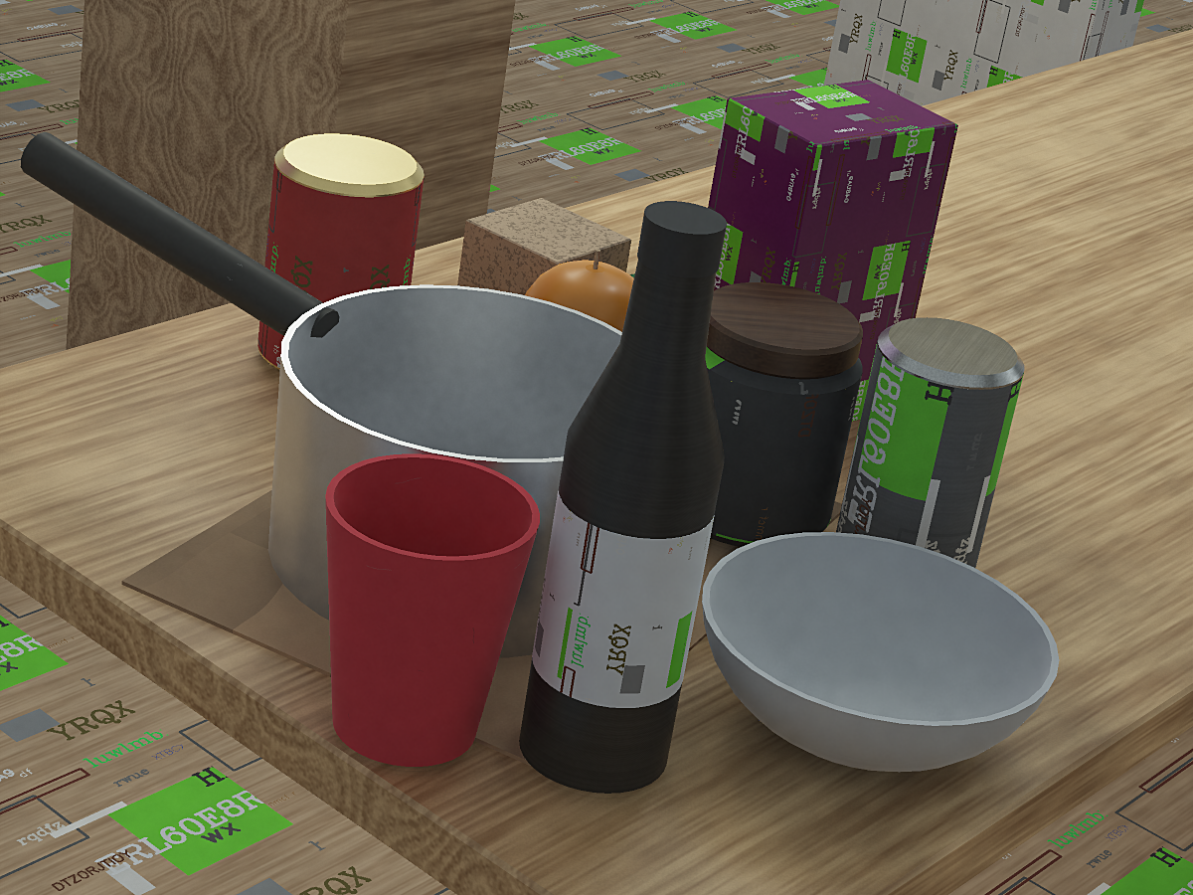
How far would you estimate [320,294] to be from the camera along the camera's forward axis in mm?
1229

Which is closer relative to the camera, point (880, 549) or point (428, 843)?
point (428, 843)

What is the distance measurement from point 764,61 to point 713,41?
0.339 ft

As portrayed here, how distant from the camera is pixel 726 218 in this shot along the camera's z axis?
4.116 feet

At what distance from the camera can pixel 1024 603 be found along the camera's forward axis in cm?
106.1

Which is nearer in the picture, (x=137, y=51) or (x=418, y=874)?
(x=418, y=874)

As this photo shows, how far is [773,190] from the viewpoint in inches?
48.16

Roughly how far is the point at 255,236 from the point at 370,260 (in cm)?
125.8

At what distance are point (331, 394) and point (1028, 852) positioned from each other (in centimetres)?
118.6

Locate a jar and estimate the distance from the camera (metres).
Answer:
(780, 407), 1.126 metres

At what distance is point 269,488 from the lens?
1155 mm

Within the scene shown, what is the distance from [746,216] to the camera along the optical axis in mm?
1243

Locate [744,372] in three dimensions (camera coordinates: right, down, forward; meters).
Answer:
(0.067, -0.034, 1.127)

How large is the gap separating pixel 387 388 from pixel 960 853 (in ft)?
1.149

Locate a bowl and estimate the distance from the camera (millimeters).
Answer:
(875, 648), 1087 millimeters

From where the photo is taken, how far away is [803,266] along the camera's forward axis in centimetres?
122.7

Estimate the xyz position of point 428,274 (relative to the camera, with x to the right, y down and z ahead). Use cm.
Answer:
(-9.4, -9.6, 139.7)

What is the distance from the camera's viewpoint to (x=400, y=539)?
994 mm

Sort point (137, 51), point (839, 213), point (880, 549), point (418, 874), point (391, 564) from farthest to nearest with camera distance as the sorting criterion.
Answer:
point (137, 51) → point (418, 874) → point (839, 213) → point (880, 549) → point (391, 564)
